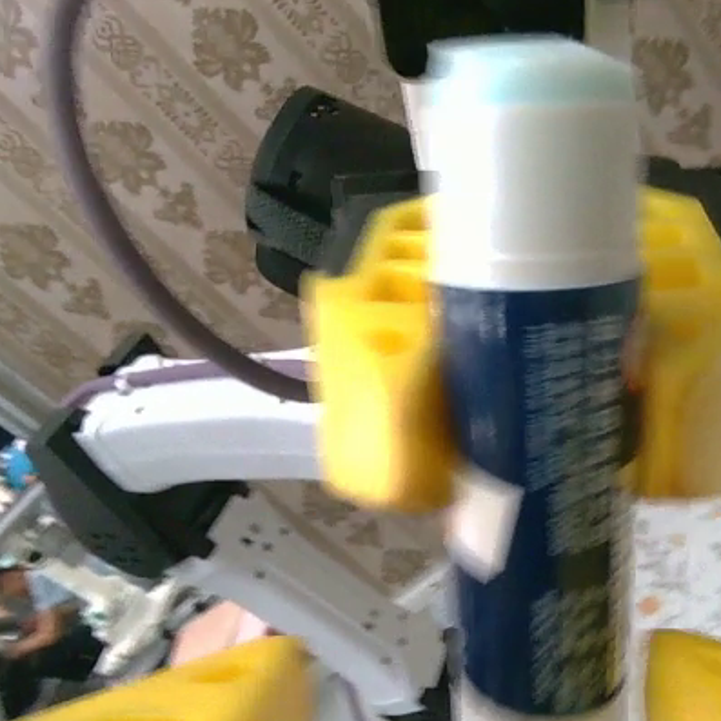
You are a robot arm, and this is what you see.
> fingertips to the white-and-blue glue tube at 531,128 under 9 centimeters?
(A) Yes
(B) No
A
